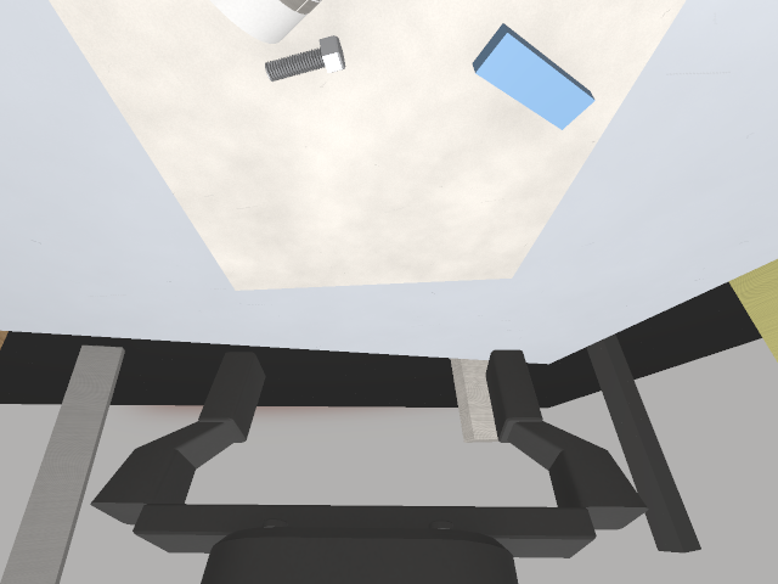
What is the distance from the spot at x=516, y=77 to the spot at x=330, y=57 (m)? 0.086 m
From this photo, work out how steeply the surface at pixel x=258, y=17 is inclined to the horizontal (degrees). 24 deg
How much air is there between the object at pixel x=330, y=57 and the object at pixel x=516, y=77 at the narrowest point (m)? 0.059 m
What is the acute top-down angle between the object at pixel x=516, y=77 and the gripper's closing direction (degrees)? 34 deg
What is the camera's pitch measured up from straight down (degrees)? 61 deg
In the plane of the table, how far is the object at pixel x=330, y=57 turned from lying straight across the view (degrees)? 12 deg
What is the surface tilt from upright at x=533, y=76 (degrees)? 90 deg
